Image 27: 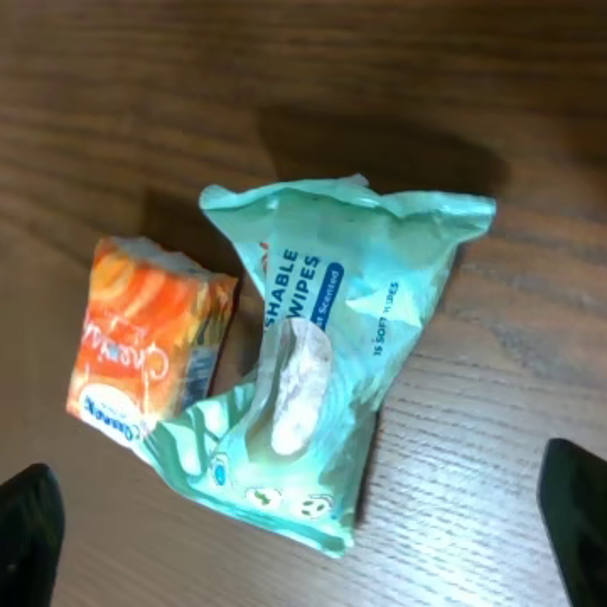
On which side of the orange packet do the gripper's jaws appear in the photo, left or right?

right

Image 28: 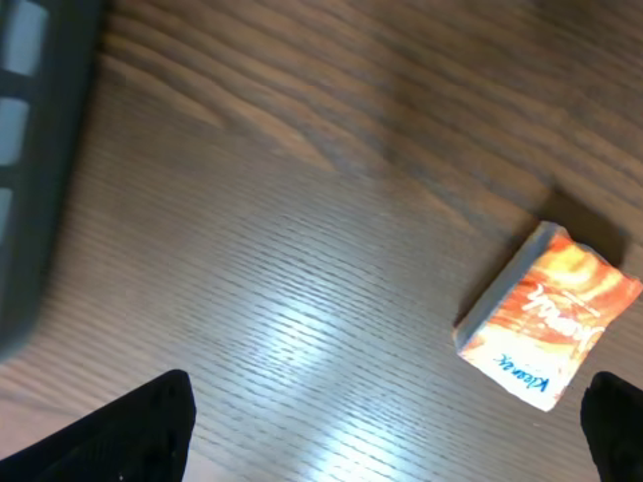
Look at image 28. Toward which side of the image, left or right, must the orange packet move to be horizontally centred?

left

